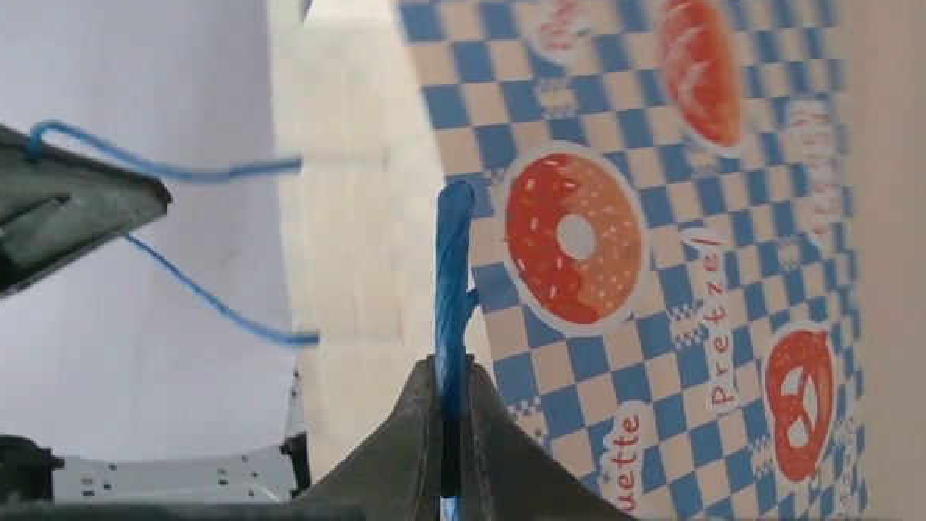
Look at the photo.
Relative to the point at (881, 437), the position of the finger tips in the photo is higher.
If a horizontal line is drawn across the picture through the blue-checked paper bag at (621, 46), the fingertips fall below it.
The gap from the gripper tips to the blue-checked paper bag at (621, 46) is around 0.11 m.
